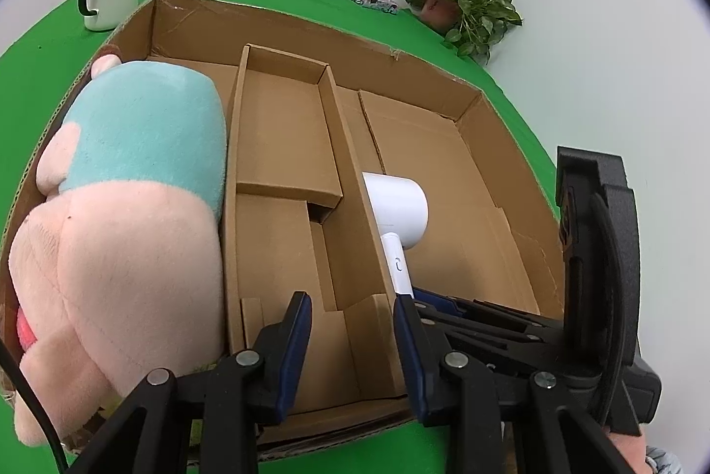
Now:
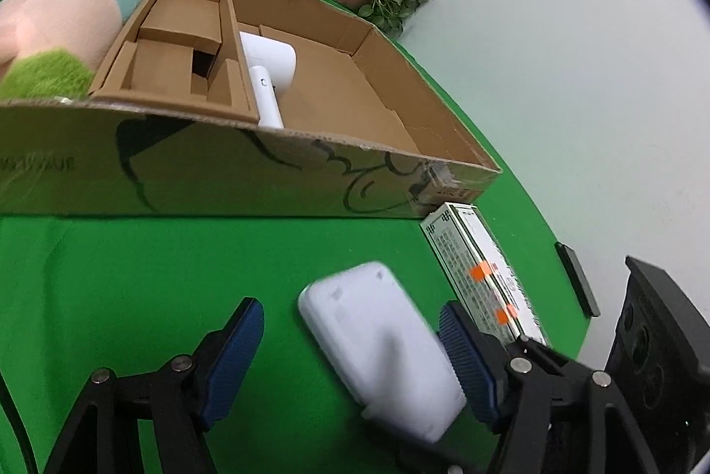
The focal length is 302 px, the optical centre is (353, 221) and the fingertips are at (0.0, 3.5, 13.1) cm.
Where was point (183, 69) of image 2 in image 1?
[302, 246]
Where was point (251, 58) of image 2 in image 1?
[381, 218]
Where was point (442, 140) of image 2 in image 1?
[545, 258]
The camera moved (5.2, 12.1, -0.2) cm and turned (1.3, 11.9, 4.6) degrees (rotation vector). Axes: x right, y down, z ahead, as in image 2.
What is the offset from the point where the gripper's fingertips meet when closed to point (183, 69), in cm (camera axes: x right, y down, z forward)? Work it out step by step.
Match in image 1: (302, 246)
Lens distortion: too large to triangulate
Depth by eye: about 14.9 cm
Right of the camera: about -10.6 cm
Down from the camera: about -9.5 cm
From the fingertips = (right, down, depth) - fingertips = (-10.6, -9.5, 14.9) - (0.0, 3.5, 13.1) = (-10.6, -13.0, 1.8) cm
Between the fingers? no
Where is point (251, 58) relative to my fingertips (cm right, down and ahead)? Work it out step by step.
Match in image 1: (381, 218)
Lens distortion: too large to triangulate
Depth by eye: about 18.5 cm
Right of the camera: about -7.2 cm
Down from the camera: about -11.6 cm
From the fingertips = (right, down, depth) - fingertips = (-7.2, -11.6, 18.5) - (0.0, 3.5, 13.1) = (-7.2, -15.1, 5.4) cm
Between the fingers? no
